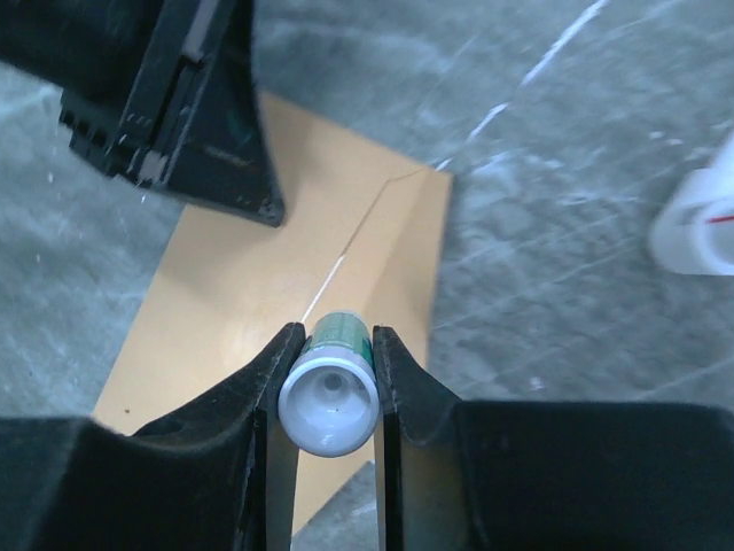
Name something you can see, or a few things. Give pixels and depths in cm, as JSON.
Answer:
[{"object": "small tube", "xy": [328, 396], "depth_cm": 11.6}]

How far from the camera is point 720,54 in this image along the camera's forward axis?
26.1cm

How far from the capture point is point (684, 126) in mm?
262

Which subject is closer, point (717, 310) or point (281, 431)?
point (281, 431)

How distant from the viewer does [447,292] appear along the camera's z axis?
0.267 meters

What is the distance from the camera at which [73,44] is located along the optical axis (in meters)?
0.153

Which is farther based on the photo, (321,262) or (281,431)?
(321,262)

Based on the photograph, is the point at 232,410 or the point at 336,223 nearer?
the point at 232,410

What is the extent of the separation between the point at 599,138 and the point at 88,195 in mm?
277

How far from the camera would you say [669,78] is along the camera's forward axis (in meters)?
0.262

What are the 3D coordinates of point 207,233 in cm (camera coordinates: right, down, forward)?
(-8.7, -2.3, 26.8)

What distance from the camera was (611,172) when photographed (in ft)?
0.864

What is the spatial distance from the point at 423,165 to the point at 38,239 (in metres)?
0.215

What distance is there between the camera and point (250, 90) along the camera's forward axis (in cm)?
21.0

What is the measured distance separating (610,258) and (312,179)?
164 millimetres

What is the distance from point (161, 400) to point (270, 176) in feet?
0.448

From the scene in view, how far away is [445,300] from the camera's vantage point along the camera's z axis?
26.7cm

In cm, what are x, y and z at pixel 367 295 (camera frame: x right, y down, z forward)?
(0.0, 1.1, 26.6)
